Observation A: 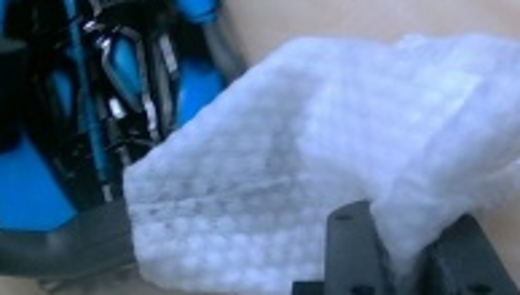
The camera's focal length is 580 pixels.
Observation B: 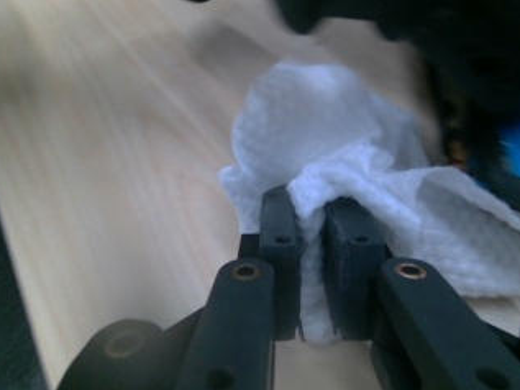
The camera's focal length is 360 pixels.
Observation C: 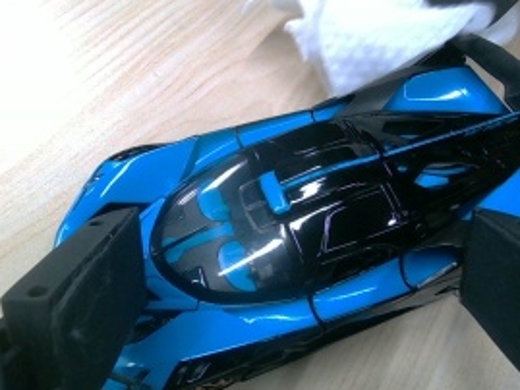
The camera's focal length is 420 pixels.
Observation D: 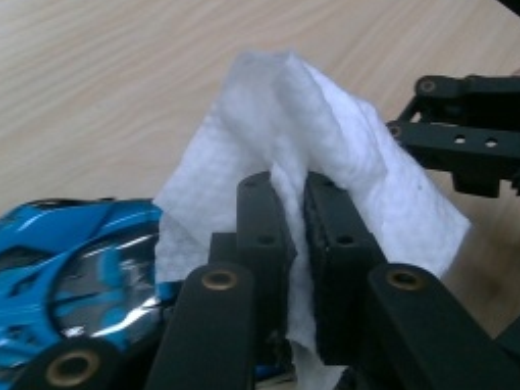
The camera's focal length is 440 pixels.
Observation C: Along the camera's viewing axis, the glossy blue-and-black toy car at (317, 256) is 9 cm out.
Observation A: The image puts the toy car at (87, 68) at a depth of 14 cm.
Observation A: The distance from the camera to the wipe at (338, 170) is 10 cm.
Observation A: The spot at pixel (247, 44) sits 18 cm from the camera.
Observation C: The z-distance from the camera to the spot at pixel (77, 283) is 6 cm.
